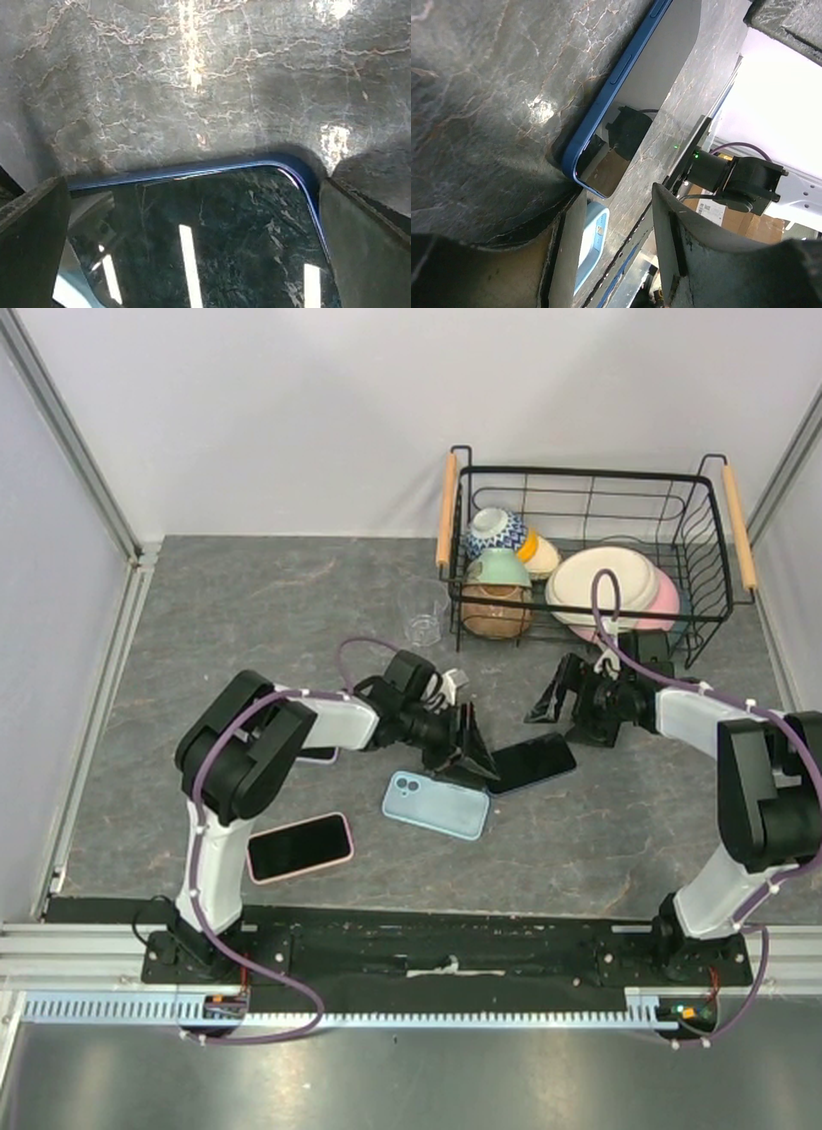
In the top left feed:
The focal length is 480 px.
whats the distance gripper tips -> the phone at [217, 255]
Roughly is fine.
0.05m
